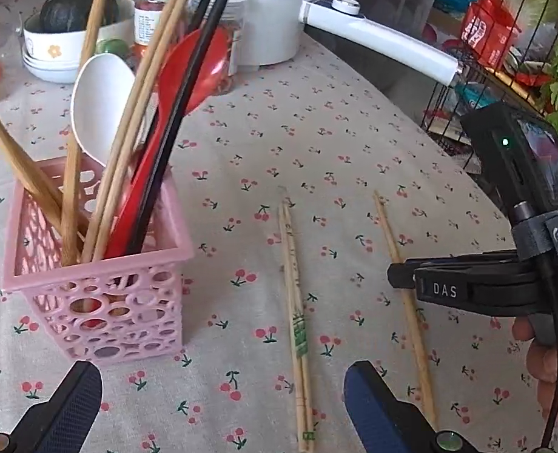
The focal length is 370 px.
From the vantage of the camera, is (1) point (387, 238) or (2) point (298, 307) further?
(1) point (387, 238)

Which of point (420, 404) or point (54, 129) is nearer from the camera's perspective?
point (420, 404)

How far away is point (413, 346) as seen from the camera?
9.67 inches

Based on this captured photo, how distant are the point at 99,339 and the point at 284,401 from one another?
0.366 ft

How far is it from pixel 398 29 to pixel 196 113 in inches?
36.26

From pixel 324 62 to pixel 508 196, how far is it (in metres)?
0.454

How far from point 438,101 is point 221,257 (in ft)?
1.831

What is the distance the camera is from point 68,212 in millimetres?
155

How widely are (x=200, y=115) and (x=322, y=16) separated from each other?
0.693ft

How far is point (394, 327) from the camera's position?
0.832 feet

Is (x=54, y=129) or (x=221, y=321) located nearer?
(x=221, y=321)

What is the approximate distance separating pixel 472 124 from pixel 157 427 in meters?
0.233

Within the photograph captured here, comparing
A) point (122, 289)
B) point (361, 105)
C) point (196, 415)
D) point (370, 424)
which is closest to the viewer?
point (370, 424)

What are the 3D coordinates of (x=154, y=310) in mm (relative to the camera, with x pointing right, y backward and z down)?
(-59, -166, 40)

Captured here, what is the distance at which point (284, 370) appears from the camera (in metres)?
0.215

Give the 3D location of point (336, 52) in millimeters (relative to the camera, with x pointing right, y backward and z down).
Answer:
(128, -707, -359)

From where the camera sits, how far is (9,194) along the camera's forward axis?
10.06 inches

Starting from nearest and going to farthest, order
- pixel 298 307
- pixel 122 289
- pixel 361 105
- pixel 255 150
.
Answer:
1. pixel 122 289
2. pixel 298 307
3. pixel 255 150
4. pixel 361 105

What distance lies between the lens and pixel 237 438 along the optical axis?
0.181 m

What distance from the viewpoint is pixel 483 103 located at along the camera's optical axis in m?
0.494

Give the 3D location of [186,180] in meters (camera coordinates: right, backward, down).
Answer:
(-0.078, -0.308, -0.040)

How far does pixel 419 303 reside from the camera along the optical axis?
0.895ft

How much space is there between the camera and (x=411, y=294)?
27.4 centimetres
